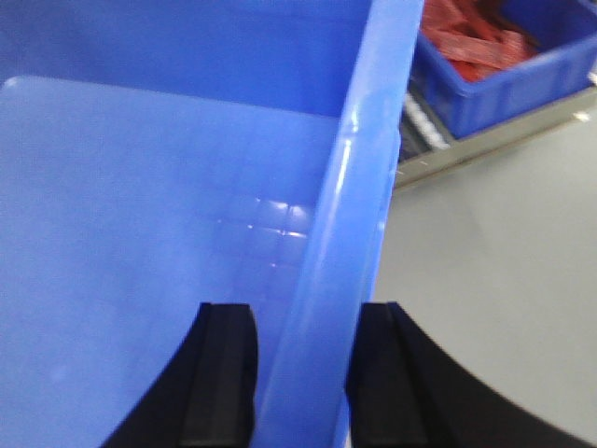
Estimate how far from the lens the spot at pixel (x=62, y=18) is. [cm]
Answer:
About 33.9 cm.
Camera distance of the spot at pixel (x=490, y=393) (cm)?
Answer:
7.8 cm from the camera.
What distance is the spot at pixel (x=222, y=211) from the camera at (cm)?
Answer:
That's 29.9 cm.
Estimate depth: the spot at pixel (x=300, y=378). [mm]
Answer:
About 110 mm from the camera.
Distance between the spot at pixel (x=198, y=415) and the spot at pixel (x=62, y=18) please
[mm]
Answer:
It's about 350 mm.
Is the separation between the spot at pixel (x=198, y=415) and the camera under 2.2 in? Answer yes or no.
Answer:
No.
